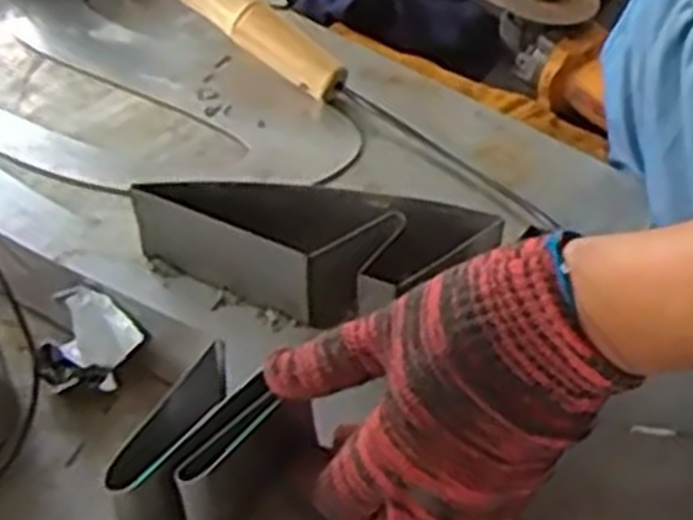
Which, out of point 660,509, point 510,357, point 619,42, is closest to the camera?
point 510,357

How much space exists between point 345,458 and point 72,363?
15.0 centimetres

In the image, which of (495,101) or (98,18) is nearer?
(98,18)

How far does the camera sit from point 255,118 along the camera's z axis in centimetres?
62.8

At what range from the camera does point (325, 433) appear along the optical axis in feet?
1.515

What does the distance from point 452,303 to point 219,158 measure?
0.253 meters

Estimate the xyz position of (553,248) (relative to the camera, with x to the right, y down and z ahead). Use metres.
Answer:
(0.076, -0.004, 0.376)

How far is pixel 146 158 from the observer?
607mm

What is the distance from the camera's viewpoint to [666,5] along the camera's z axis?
1.638 feet

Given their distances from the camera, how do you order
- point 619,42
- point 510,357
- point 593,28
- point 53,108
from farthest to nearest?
point 593,28 > point 53,108 > point 619,42 > point 510,357

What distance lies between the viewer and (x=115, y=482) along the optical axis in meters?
0.400

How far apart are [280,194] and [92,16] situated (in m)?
0.262

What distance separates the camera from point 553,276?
1.212 feet

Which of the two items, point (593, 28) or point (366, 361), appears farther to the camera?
point (593, 28)

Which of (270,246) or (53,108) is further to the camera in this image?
(53,108)

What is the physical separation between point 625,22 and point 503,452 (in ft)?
0.886

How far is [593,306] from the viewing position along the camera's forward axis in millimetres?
362

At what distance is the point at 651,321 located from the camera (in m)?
0.349

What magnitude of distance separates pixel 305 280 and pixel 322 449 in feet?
0.263

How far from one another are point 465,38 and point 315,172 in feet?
1.323

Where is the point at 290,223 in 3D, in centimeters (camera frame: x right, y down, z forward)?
(-2.6, -1.7, 50.0)

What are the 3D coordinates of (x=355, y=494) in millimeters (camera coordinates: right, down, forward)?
(4, 90, 405)

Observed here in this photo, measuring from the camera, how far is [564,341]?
14.52 inches
